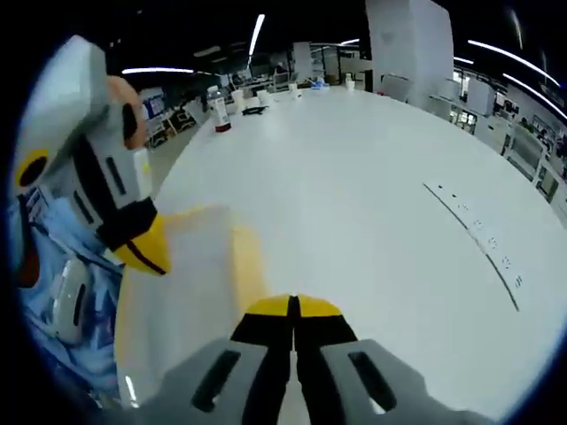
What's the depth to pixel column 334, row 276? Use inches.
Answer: 7.4
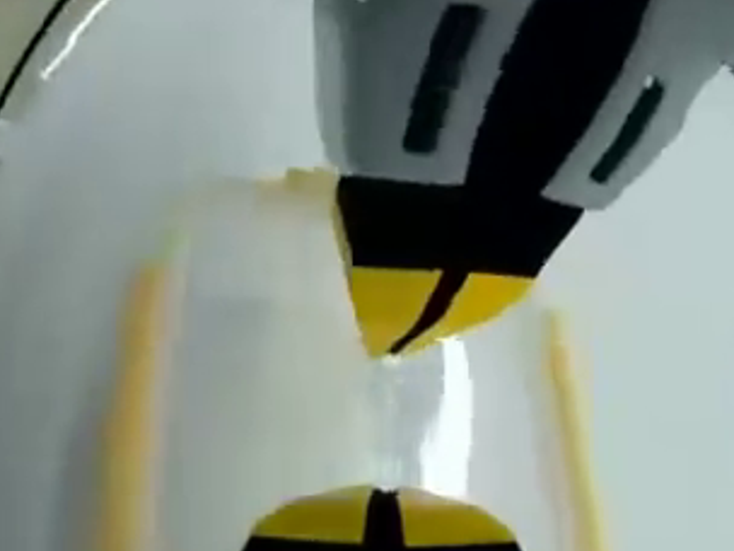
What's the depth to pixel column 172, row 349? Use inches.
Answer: 8.2
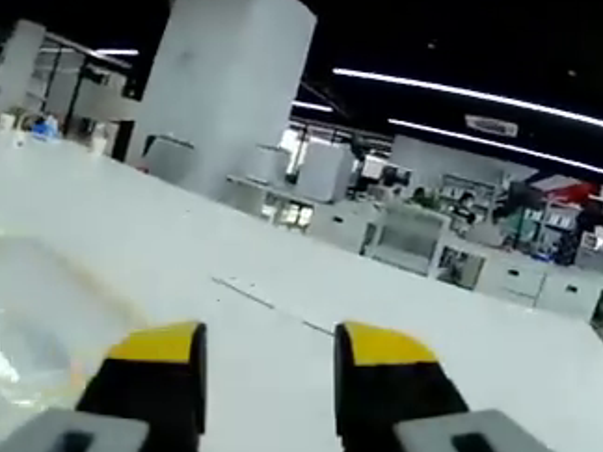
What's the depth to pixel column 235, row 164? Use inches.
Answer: 132.9
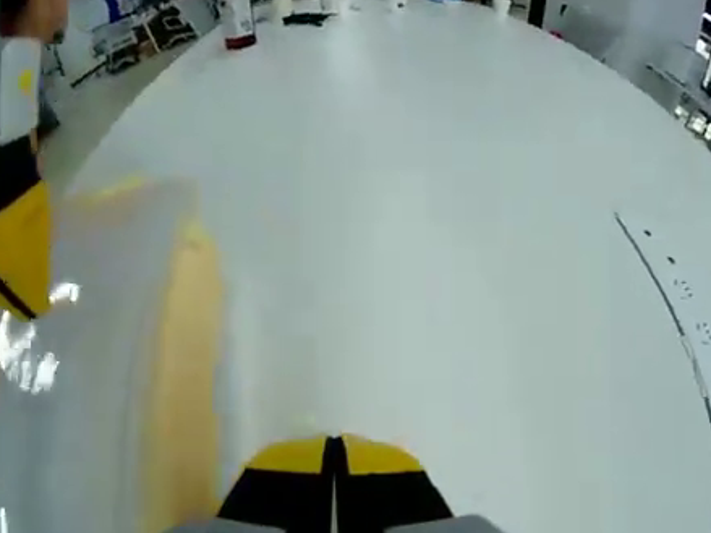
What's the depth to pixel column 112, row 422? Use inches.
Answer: 5.4
